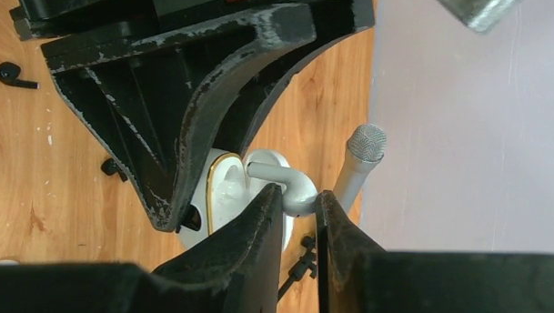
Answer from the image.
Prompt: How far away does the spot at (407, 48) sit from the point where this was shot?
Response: It's roughly 638 mm from the lens.

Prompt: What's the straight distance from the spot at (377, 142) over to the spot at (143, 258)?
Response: Just about 298 mm.

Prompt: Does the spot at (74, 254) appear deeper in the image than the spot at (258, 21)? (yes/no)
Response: yes

